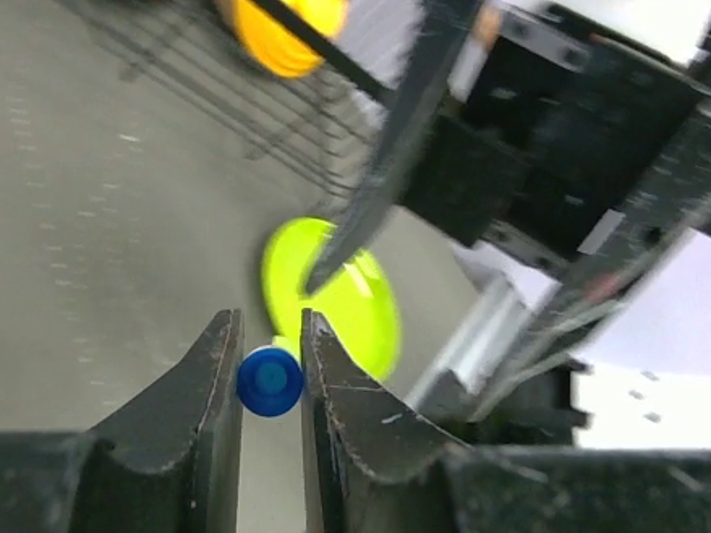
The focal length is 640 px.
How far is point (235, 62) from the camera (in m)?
0.608
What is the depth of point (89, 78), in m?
0.486
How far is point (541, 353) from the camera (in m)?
0.207
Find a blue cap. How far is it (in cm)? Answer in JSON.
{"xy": [271, 381], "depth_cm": 12.0}
